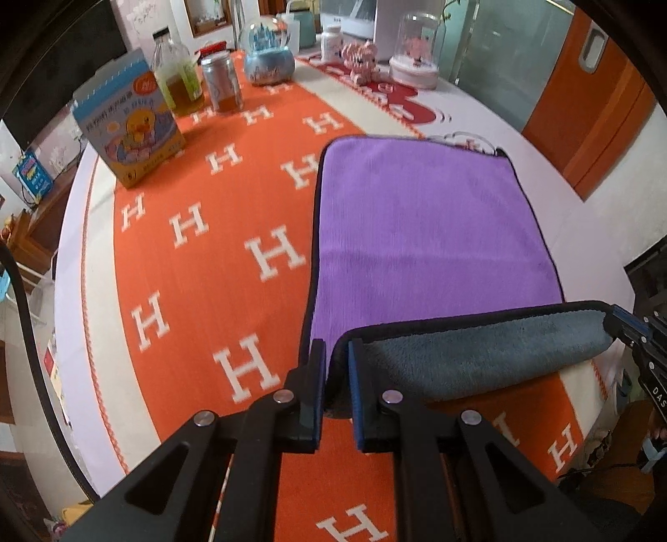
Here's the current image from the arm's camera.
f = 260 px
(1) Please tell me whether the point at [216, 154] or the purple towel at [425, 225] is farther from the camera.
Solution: the point at [216, 154]
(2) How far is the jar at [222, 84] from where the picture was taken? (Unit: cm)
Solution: roughly 28.5 cm
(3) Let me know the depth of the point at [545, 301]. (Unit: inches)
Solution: roughly 8.2 in
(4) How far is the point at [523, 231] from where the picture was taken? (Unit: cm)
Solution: roughly 24.4 cm
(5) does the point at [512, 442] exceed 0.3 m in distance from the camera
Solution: nope
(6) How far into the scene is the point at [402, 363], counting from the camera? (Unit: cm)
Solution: roughly 11.8 cm
